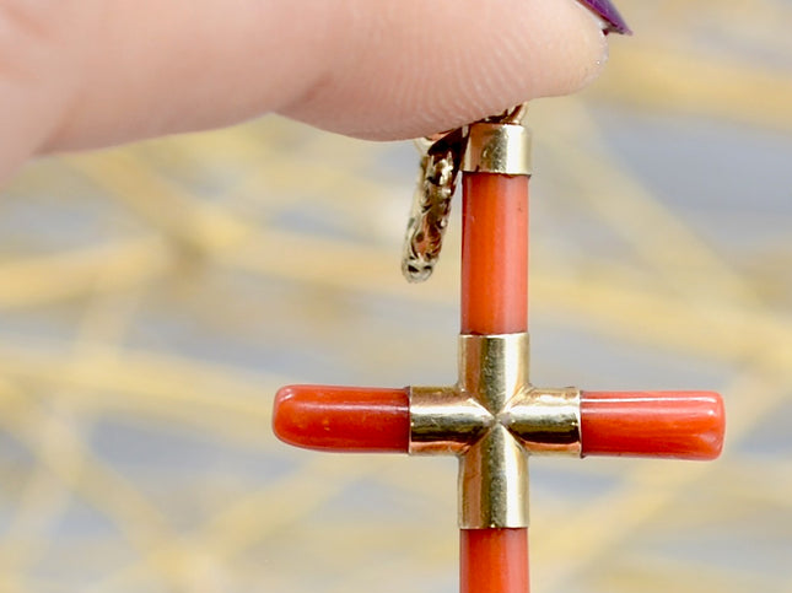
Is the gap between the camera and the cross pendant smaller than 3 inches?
No.
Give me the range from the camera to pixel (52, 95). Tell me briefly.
Judging by eye, pixel (52, 95) is 4.7 inches from the camera.
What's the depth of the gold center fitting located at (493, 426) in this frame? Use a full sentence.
The camera sees the gold center fitting located at (493, 426) at a depth of 5.3 inches.
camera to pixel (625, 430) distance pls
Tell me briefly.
Judging by eye, pixel (625, 430) is 5.3 inches from the camera.
